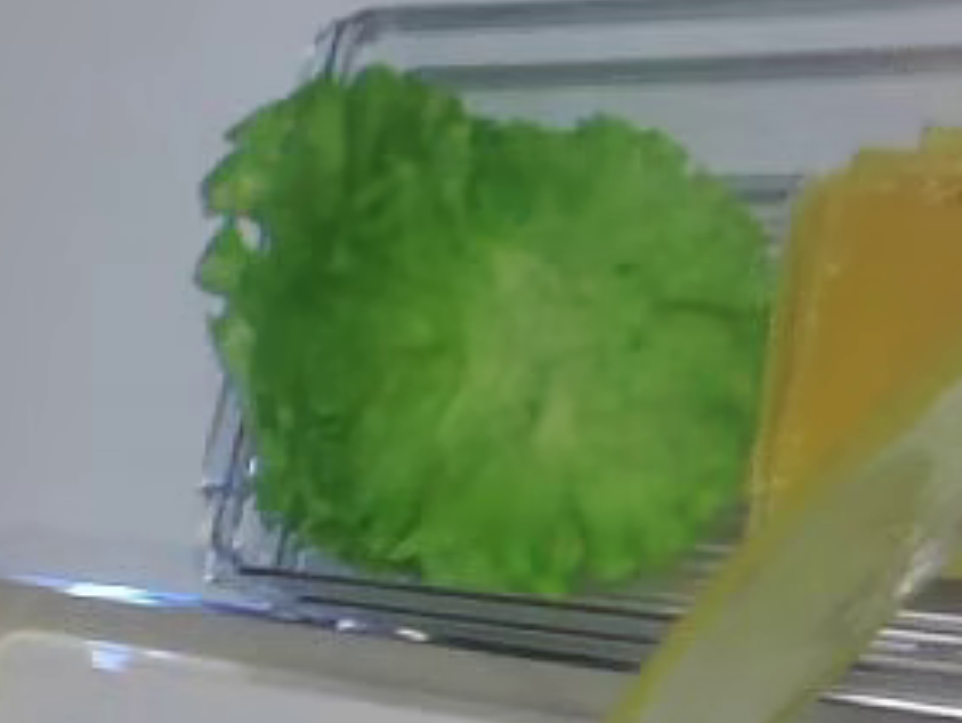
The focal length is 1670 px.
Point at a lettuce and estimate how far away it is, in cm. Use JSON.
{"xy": [487, 330], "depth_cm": 38.1}
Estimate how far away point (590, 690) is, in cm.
37.1
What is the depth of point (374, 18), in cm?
37.8
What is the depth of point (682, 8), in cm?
36.2
